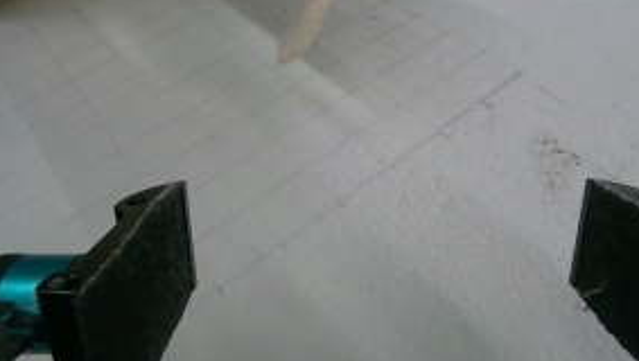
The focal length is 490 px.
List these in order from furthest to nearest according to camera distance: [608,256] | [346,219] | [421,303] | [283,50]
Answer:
[283,50], [346,219], [421,303], [608,256]

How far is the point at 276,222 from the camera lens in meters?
0.164

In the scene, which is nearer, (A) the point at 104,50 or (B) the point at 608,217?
(B) the point at 608,217

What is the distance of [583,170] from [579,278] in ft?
0.244

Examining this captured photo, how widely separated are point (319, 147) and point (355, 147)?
0.044 feet

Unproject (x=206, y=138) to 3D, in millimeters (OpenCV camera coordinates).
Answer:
(-44, -16, 194)

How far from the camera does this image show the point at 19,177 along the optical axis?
0.630ft

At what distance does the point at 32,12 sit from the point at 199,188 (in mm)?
176

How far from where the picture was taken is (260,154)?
18.4cm

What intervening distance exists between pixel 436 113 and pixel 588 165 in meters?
0.056

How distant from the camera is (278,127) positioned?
7.57 inches

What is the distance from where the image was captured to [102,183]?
0.605ft

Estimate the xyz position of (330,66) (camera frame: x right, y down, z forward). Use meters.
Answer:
(0.005, -0.049, 0.213)

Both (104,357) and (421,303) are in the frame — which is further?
(421,303)

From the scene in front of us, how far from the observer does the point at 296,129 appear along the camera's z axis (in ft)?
0.625

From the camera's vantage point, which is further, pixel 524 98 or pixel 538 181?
pixel 524 98

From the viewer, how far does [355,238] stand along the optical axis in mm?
156

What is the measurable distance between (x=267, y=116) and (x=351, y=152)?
0.040 m

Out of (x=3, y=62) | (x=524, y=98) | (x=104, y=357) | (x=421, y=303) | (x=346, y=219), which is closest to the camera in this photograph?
(x=104, y=357)

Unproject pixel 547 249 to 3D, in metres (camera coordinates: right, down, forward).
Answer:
(0.069, 0.021, 0.145)

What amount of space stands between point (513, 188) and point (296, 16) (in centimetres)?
13.5

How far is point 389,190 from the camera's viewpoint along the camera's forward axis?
0.546 feet

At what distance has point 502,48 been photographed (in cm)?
20.7
